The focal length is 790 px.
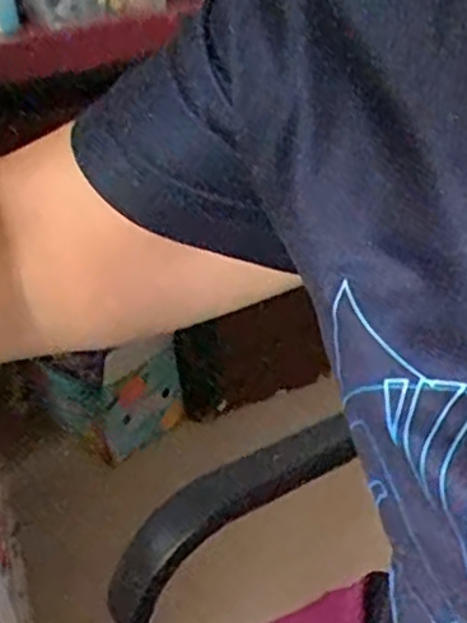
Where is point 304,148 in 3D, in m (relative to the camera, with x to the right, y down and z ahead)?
(0.024, -0.054, 0.264)

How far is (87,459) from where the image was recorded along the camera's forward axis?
136.7cm

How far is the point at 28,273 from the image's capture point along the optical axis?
33.6 centimetres

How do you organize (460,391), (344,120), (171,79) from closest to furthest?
(460,391) < (344,120) < (171,79)

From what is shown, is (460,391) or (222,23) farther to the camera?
(222,23)

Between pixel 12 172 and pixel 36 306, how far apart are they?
0.06 metres

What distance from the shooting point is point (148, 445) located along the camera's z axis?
1.51 meters

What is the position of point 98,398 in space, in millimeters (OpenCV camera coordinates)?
(-231, 149, 1344)

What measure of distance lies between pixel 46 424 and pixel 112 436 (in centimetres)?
18.8

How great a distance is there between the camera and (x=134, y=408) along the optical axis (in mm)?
1436

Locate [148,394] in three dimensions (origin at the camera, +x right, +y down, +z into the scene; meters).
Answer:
(-0.159, 0.154, 1.462)

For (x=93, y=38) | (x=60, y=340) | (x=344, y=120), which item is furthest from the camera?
(x=93, y=38)

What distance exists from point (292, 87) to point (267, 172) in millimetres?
33

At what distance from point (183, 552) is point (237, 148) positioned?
0.26 metres

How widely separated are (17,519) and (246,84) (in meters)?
1.07

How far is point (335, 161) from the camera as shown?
25.7cm

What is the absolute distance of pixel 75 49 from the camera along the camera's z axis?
1010mm

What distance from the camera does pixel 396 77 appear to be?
25.1cm

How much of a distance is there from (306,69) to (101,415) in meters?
1.17

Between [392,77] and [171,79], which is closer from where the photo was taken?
[392,77]

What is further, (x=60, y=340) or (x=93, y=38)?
(x=93, y=38)

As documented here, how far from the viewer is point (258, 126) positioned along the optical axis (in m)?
0.28

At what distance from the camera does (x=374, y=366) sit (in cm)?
24.6
